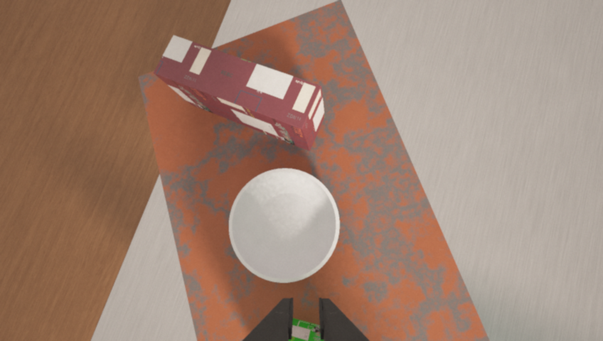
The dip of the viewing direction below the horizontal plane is 77 degrees.
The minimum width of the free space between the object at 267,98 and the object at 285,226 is 3.6 cm.
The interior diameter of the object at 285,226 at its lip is 12.8 cm.
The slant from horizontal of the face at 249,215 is 38 degrees.
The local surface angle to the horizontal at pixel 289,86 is 0 degrees.
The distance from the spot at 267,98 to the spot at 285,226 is 16.6 cm.
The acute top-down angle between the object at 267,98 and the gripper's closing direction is 23 degrees.
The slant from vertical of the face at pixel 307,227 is 90 degrees.
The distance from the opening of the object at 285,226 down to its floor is 3.2 cm.
